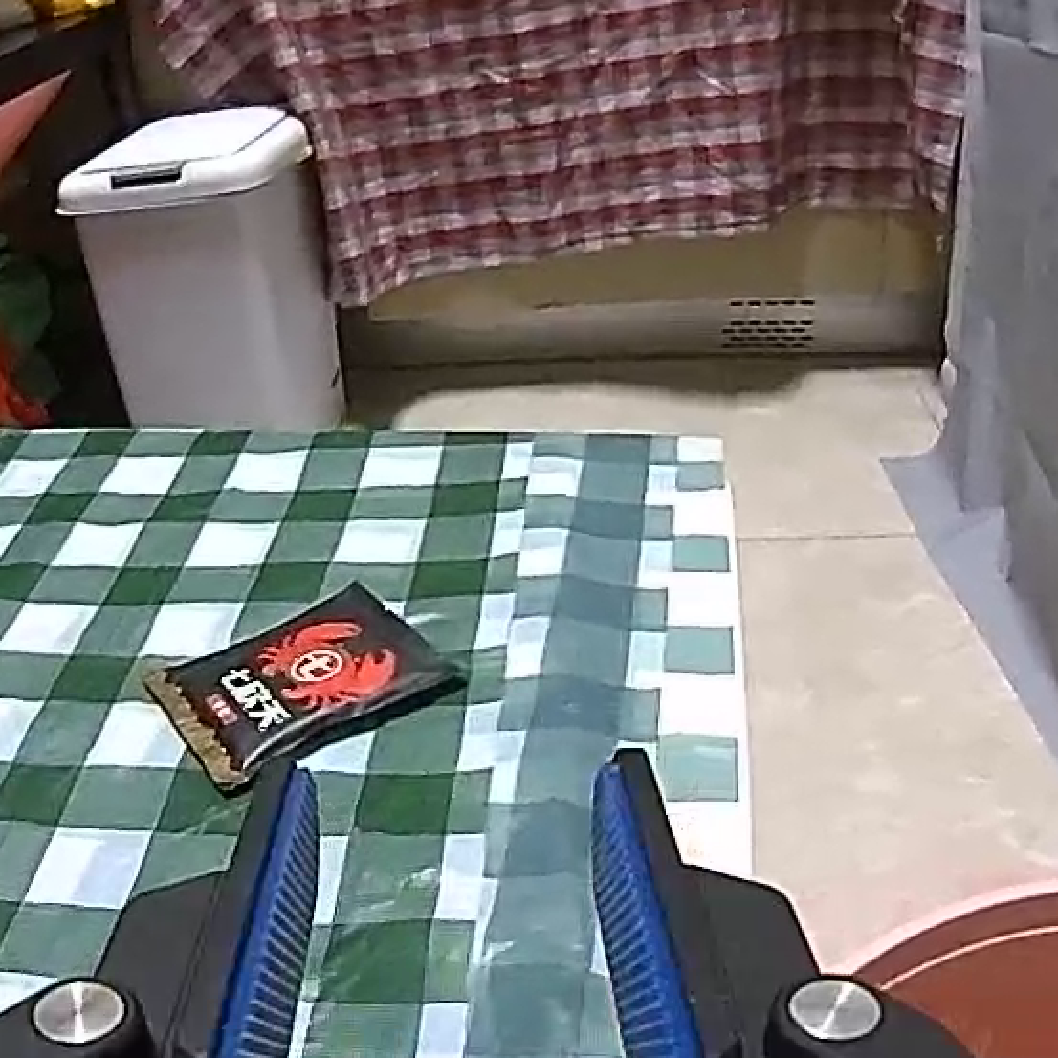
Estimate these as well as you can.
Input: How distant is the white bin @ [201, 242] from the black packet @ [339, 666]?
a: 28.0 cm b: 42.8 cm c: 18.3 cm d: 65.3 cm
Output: d
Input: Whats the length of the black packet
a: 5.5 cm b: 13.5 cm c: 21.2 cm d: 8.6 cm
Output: d
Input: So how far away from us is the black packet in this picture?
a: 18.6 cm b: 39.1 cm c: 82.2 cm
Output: b
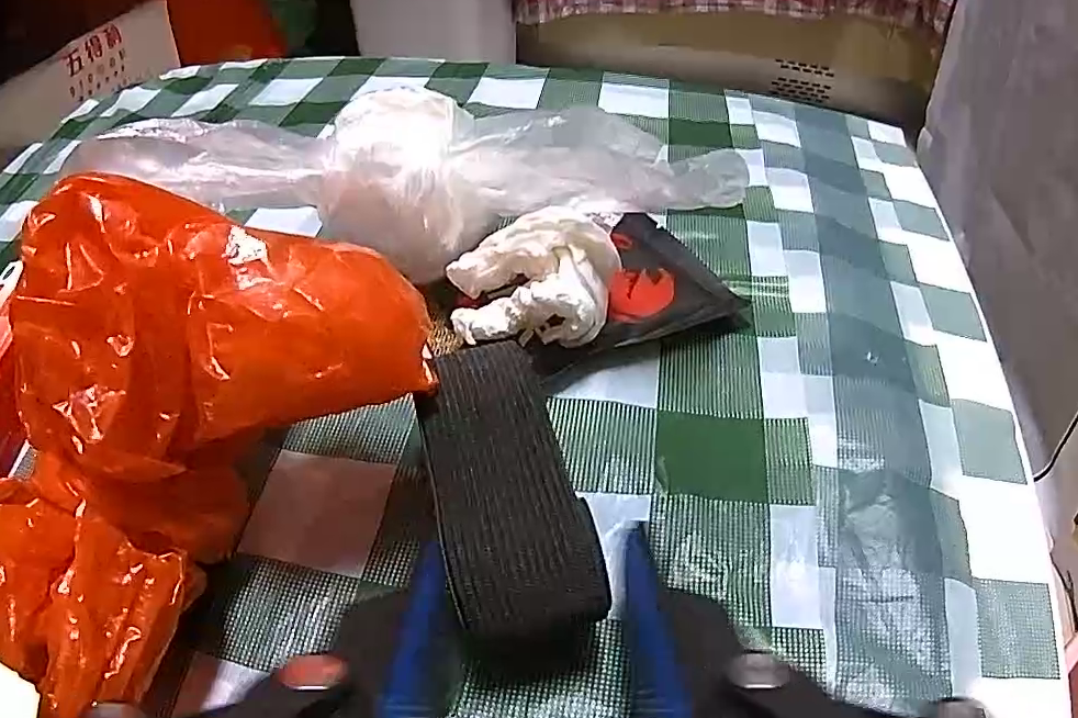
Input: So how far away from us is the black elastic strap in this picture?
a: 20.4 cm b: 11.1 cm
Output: b
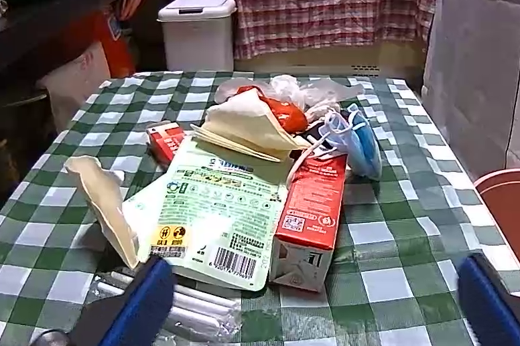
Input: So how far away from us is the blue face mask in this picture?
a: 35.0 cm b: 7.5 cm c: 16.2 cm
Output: a
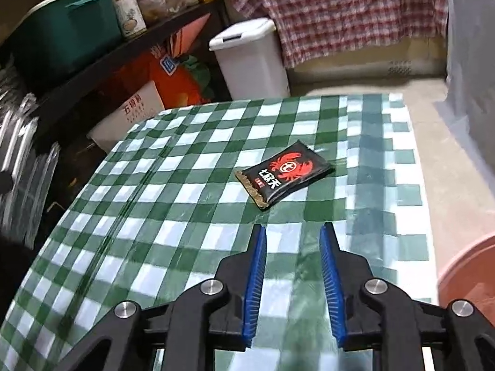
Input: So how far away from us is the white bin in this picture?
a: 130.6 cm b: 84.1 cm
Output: b
